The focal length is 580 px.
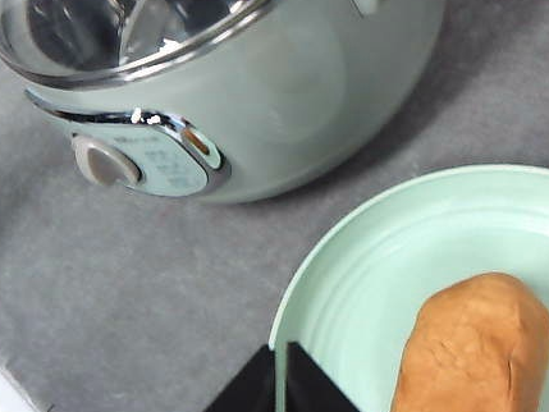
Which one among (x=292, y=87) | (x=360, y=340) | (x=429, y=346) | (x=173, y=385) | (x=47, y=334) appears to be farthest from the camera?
(x=47, y=334)

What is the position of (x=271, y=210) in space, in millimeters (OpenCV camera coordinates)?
(-2, 3, 360)

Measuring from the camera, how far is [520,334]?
221mm

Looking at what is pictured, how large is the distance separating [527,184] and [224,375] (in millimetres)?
189

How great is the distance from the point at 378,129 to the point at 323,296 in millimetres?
98

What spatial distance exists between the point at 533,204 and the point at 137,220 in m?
0.252

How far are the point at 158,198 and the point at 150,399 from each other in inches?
5.39

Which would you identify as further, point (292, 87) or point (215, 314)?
point (215, 314)

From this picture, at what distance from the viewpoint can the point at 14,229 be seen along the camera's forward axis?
452 mm

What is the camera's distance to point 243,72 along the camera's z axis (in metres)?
0.256

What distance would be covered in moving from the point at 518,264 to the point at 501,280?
5.0cm

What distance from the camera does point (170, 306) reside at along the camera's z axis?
0.360 m

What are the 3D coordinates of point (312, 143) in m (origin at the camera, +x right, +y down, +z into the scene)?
(0.020, -0.032, 0.302)

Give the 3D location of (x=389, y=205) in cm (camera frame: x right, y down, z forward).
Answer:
(6.0, 0.0, 30.3)

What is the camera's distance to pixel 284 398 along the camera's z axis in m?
0.106

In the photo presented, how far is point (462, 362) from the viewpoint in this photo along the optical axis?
220 millimetres

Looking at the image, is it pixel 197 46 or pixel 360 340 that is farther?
pixel 360 340

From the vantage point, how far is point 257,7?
0.786 ft

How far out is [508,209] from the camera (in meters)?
0.287

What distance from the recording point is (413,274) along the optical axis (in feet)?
0.980

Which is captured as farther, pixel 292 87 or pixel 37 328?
pixel 37 328

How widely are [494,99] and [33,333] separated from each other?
0.332 m

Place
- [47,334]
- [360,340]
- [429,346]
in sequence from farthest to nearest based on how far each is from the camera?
[47,334] > [360,340] > [429,346]
